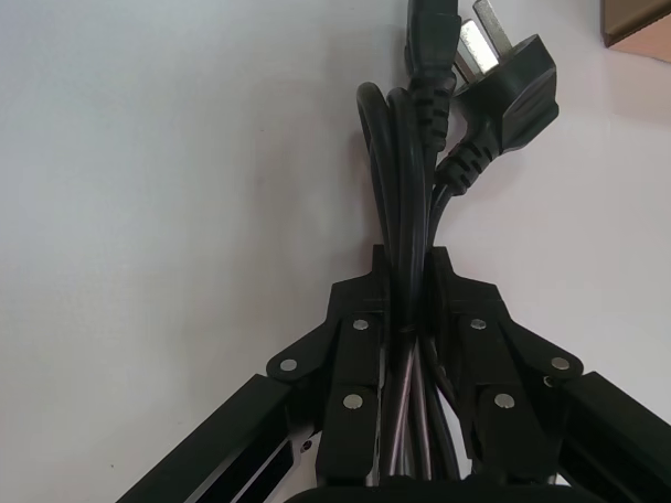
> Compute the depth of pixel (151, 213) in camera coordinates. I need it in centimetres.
16.6 centimetres
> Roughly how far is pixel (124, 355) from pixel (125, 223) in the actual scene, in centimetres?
4.3 centimetres
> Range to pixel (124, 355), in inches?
6.4 inches
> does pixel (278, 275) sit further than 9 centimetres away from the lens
yes
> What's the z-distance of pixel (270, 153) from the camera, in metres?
0.177 metres
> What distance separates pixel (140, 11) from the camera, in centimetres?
16.6 centimetres
